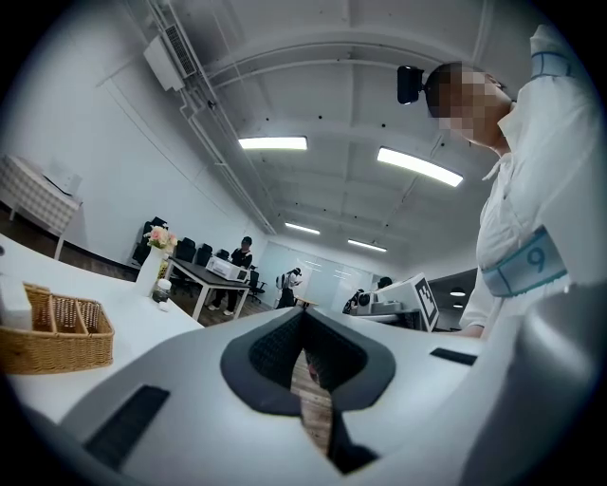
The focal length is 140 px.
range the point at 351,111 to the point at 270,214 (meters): 4.60
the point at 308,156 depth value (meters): 2.97
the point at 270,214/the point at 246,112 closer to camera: point at 246,112
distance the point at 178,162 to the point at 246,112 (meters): 1.66
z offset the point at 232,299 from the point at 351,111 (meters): 0.76
